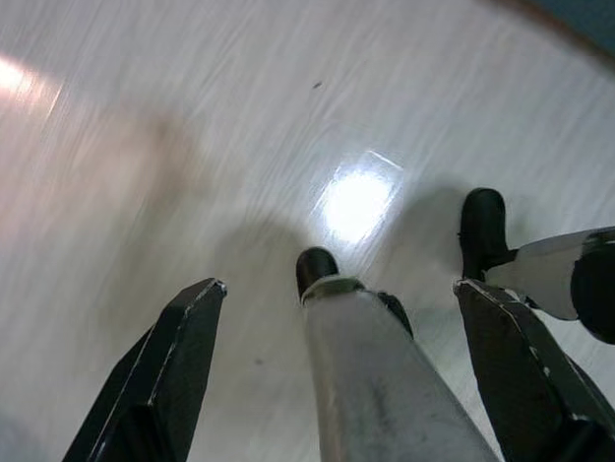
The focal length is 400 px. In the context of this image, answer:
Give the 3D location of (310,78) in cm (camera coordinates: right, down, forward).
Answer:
(0.4, -22.5, 59.0)

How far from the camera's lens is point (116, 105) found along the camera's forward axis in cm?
59.0

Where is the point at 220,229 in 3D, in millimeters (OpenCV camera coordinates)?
(-132, -3, 614)

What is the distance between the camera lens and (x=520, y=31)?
1.937 ft

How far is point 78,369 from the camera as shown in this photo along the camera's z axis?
60.0cm

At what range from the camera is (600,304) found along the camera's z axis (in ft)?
1.111

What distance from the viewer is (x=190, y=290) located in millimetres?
106

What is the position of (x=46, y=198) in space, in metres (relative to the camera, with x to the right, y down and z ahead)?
(-0.385, -0.048, 0.596)

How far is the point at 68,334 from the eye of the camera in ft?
1.956

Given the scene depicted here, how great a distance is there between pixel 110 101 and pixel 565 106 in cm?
68.1

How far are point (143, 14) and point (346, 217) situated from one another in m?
0.419

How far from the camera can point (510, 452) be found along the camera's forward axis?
9.9cm

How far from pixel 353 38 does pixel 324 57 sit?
0.051 m

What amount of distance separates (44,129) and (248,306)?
0.400 metres

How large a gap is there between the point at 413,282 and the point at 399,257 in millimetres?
45

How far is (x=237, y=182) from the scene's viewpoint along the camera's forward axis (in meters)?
0.612

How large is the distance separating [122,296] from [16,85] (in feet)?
1.128

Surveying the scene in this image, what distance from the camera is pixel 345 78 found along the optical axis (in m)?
0.591
